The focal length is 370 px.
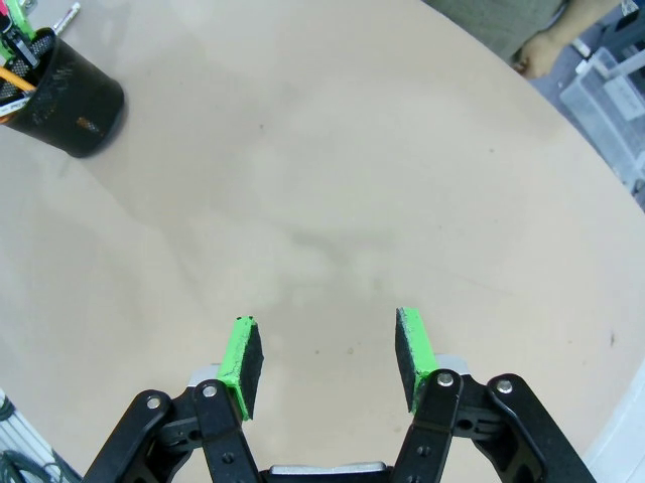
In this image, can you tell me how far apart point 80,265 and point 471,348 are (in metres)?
0.347

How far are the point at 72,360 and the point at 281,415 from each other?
202 millimetres

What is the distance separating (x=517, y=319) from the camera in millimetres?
285

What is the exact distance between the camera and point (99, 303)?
27.5cm

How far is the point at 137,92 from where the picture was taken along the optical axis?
0.282 meters

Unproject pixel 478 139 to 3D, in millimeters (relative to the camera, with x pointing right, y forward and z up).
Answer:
(134, 288, 95)

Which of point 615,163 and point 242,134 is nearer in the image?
point 242,134

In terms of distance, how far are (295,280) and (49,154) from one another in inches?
10.71

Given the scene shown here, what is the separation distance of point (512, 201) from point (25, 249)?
45.8 centimetres

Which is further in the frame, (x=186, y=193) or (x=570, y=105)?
(x=570, y=105)

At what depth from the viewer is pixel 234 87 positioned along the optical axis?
28.4 cm

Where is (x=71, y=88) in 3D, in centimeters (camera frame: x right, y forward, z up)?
(-17.6, 19.4, 11.2)

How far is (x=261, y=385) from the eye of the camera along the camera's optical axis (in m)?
0.278

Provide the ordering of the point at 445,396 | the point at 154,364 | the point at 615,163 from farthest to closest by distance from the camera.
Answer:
1. the point at 615,163
2. the point at 154,364
3. the point at 445,396

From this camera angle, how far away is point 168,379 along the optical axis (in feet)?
0.901

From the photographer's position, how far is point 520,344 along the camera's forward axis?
0.284 metres

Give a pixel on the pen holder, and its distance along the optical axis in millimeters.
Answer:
(71, 101), 201 millimeters

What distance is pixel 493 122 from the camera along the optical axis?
0.289 metres
